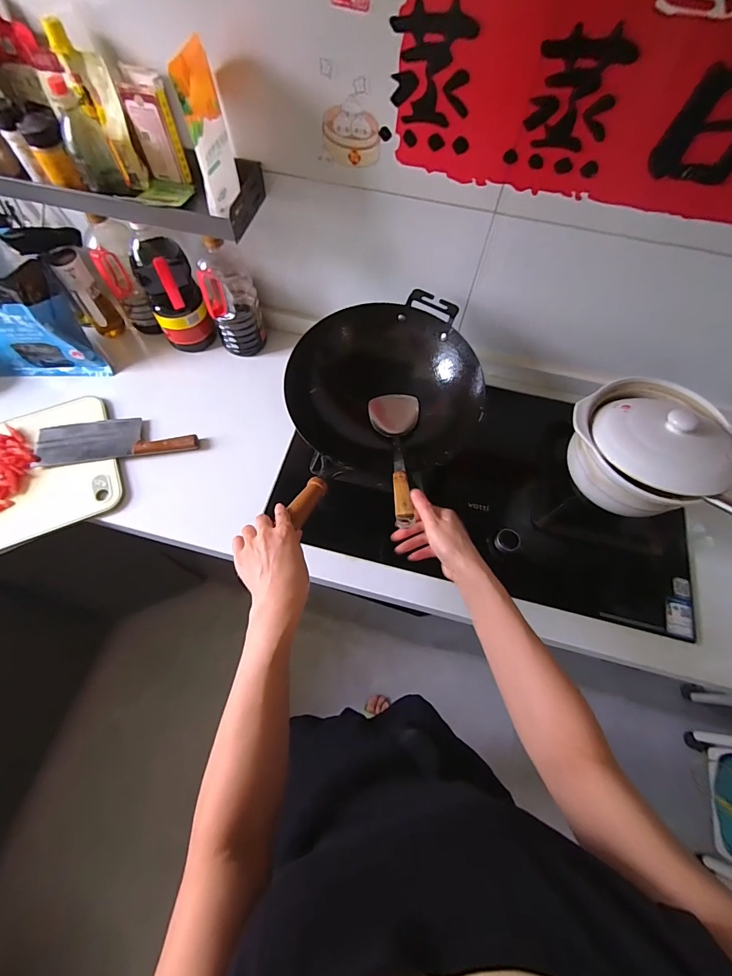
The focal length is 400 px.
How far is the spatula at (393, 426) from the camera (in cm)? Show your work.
Edges: (398, 394), (398, 528)
True size ≈ 22.0 cm
Size in the image = 528 - 394 = 134 px
Distance = focal length × true size / size in the image = 400 × 22.0 / 134 = 65.7 cm
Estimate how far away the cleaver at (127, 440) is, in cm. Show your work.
Edges: (36, 456), (197, 437)
True size ≈ 32.5 cm
Size in the image = √((197 - 36)² + (456 - 437)²) = 162 px
Distance = focal length × true size / size in the image = 400 × 32.5 / 162 = 80.2 cm
